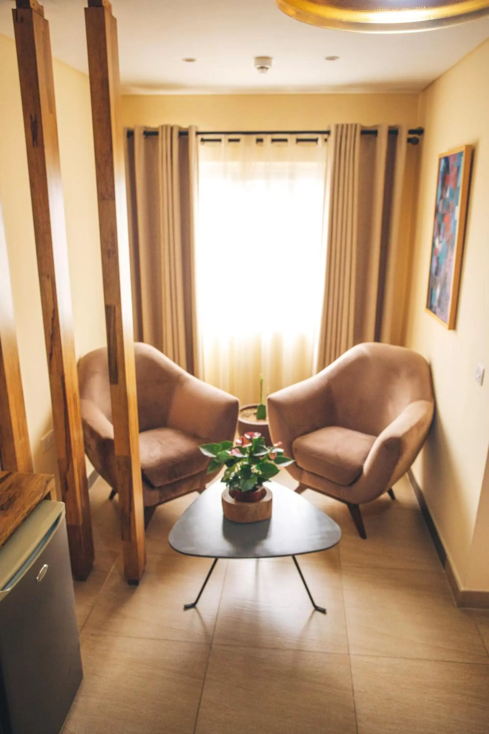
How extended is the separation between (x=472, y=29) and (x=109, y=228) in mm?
1715

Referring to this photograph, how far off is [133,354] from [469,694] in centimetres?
185

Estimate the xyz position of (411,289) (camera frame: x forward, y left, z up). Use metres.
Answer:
(3.72, -1.17, 0.54)

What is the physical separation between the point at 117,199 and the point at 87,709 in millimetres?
1890

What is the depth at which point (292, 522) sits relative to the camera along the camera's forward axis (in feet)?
7.68

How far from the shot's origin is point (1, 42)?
7.52 feet

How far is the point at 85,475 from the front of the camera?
8.18ft

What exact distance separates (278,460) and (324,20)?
1.65 meters

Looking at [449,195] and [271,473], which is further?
[449,195]

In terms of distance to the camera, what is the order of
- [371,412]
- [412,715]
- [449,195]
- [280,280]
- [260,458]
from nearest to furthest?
[412,715]
[260,458]
[449,195]
[371,412]
[280,280]

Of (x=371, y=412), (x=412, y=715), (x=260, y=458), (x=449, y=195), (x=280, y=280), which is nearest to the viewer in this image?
(x=412, y=715)

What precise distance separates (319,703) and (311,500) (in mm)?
1370

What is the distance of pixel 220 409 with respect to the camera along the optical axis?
3045mm

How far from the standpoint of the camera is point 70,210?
9.98ft

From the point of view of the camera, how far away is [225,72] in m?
3.02

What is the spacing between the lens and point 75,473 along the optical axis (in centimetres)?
238

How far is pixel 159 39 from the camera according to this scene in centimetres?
242

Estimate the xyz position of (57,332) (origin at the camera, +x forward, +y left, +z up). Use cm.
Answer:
(218, 77, 14)

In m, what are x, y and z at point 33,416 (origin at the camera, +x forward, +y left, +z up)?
(2.69, 1.07, -0.25)

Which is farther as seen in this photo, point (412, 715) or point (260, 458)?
point (260, 458)

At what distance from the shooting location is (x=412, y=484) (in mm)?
3400

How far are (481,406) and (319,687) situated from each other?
129cm
